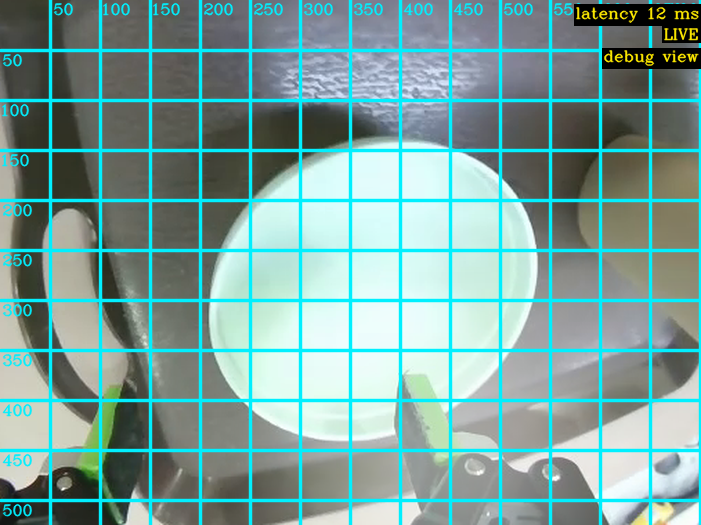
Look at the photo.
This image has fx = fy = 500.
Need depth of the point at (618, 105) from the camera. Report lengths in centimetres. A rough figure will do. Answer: 22
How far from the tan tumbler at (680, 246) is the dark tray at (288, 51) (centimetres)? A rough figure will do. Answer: 17
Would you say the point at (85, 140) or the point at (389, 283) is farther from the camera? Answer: point at (389, 283)
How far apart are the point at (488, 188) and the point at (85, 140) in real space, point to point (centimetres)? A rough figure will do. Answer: 14
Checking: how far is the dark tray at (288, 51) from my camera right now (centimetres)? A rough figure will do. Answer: 17
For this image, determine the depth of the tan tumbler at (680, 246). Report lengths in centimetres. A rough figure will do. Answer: 18
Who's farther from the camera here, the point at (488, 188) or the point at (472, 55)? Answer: point at (472, 55)
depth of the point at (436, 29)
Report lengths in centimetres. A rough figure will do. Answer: 18
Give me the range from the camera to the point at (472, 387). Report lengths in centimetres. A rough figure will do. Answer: 19
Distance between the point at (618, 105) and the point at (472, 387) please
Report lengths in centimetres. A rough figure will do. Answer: 16
